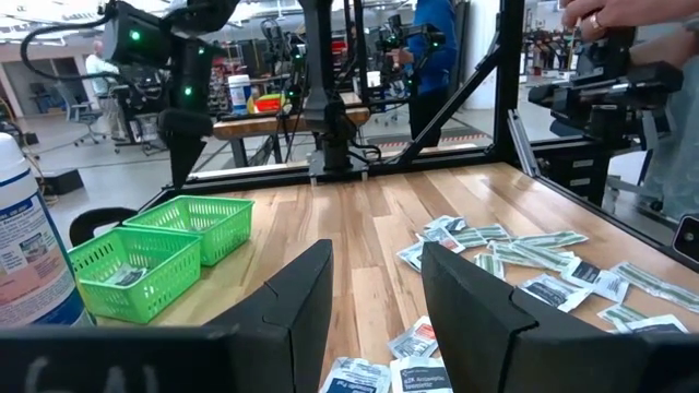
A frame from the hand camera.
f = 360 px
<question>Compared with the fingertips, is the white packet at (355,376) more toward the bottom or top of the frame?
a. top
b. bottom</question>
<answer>b.</answer>
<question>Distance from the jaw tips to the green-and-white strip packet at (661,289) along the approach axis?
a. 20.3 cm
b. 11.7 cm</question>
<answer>a.</answer>
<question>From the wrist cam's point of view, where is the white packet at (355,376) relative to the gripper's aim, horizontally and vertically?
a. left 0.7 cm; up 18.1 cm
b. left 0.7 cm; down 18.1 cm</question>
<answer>b.</answer>
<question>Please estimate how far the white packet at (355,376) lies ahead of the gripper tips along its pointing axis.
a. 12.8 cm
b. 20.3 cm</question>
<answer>a.</answer>
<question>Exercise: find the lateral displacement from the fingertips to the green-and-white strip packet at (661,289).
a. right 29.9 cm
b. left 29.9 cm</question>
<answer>a.</answer>
